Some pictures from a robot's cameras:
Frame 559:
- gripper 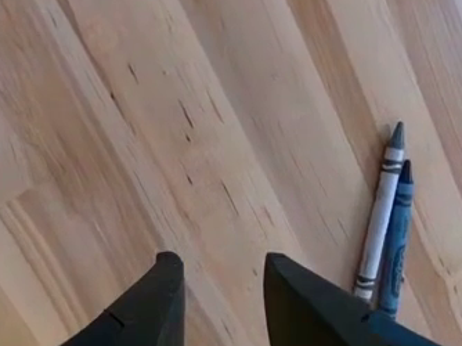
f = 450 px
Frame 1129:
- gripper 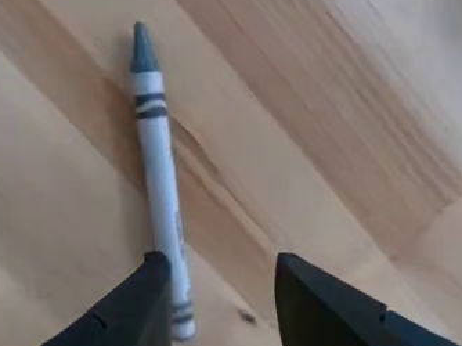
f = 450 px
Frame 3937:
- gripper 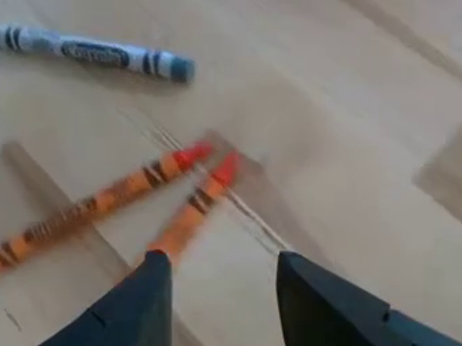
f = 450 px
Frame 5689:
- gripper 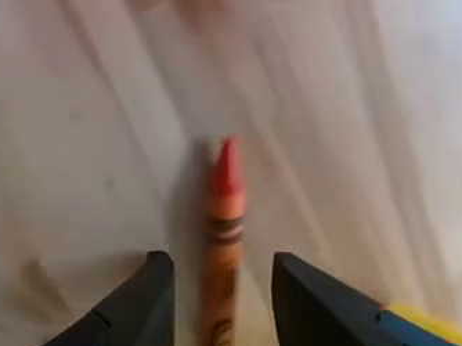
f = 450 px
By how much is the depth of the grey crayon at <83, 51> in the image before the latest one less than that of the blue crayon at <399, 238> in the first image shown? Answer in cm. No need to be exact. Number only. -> 5
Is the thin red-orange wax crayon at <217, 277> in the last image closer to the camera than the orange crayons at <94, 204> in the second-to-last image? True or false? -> True.
